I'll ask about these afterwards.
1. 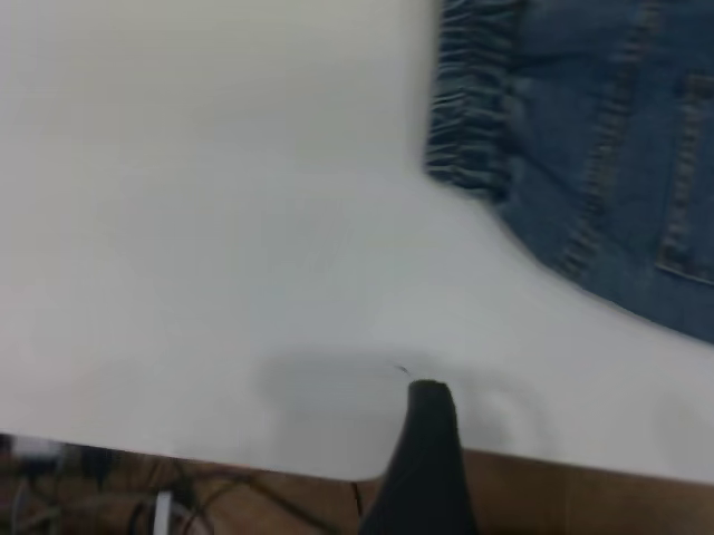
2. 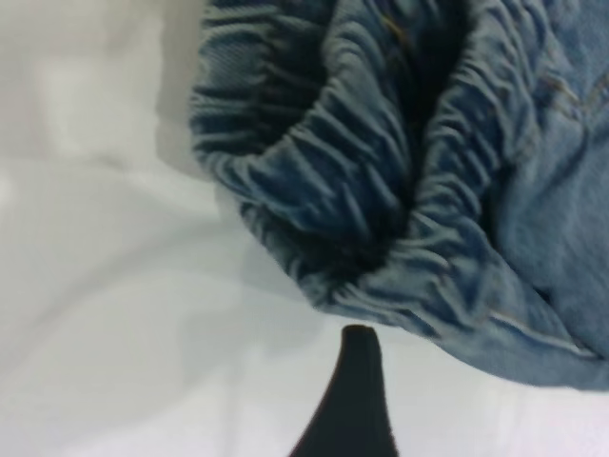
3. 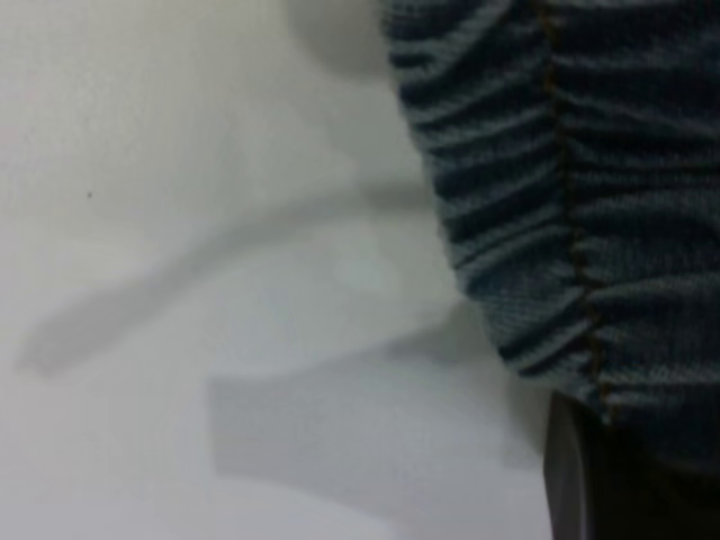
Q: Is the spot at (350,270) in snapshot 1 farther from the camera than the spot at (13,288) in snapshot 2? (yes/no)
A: Yes
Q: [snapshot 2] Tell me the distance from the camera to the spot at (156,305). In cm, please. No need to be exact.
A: 14 cm
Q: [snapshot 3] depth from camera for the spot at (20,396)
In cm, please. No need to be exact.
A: 12 cm
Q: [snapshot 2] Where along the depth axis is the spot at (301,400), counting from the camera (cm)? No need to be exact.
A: 17 cm
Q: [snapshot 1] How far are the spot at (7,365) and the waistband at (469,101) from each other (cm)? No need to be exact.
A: 27 cm
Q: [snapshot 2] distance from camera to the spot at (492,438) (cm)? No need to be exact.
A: 21 cm
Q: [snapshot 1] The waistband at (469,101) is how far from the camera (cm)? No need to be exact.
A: 33 cm
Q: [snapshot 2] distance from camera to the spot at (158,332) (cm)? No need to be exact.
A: 14 cm
